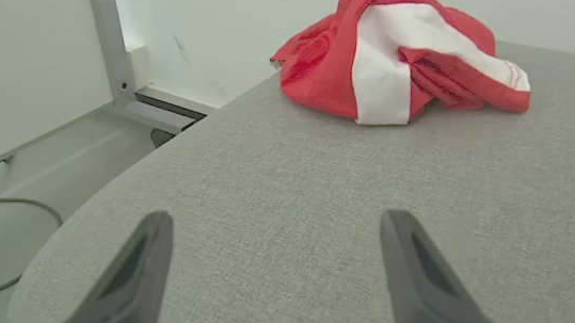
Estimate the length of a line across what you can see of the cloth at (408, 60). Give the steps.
Actual size ≈ 17.7 cm
Edge pixels: (309, 27), (528, 100)
Size in pixels = √((528 - 309)² + (100 - 27)²) = 231 px
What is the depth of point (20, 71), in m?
0.858
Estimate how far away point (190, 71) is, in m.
1.016
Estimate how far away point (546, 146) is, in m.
0.331
